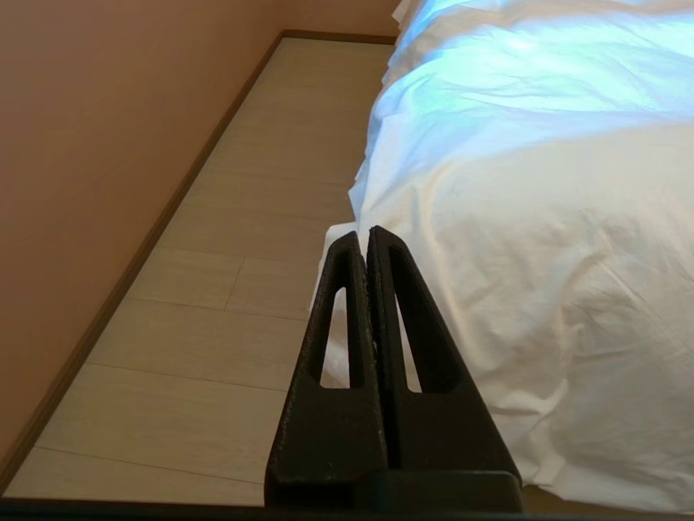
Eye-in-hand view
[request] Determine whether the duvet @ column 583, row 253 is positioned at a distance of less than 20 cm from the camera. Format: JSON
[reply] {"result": false}
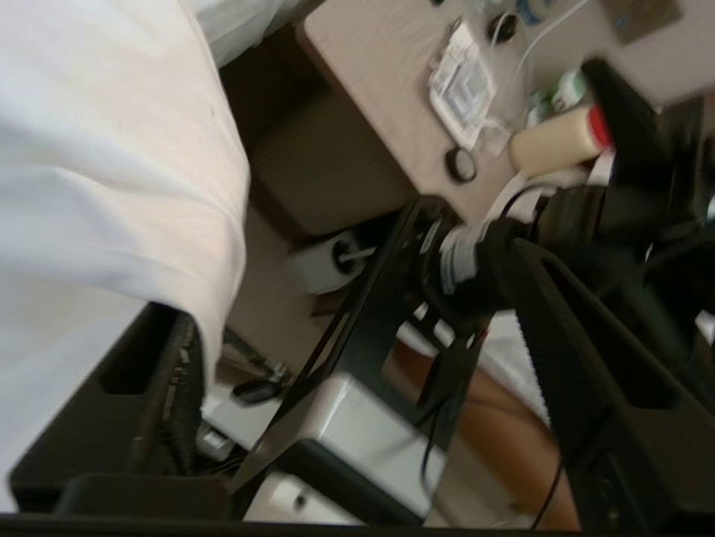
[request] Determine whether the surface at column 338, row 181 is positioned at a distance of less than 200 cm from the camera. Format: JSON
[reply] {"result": true}
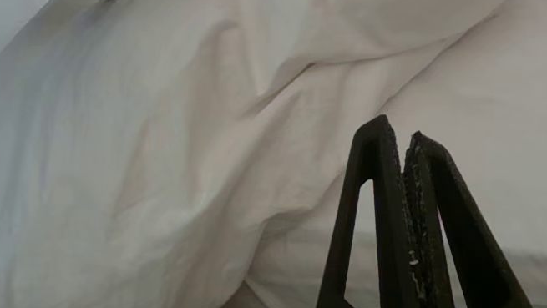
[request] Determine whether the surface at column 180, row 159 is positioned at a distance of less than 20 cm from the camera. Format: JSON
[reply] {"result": false}
